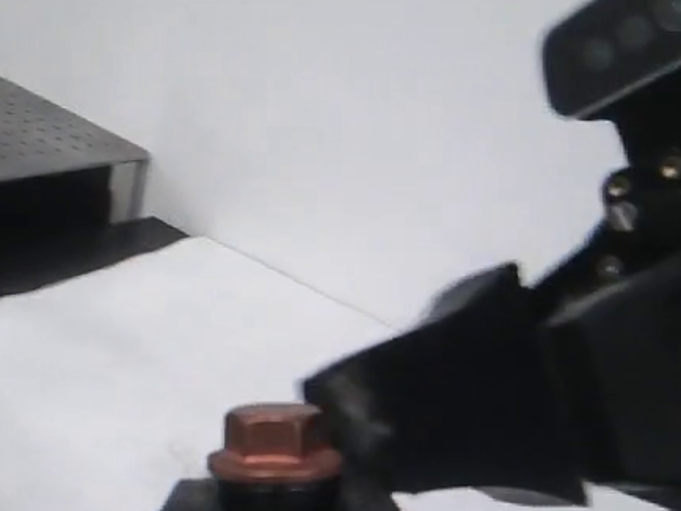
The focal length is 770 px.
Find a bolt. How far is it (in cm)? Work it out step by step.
Position in the image: (275, 442)
Edges: (225, 443), (328, 443)
Apparent size = 328 − 225 = 103 px
Real size ≈ 1.6 cm
Distance from the camera = focal length × real size ÷ apparent size = 770 × 1.6 ÷ 103 = 12.0 cm
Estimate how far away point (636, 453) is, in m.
0.155
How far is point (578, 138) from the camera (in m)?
0.566
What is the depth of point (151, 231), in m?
0.787
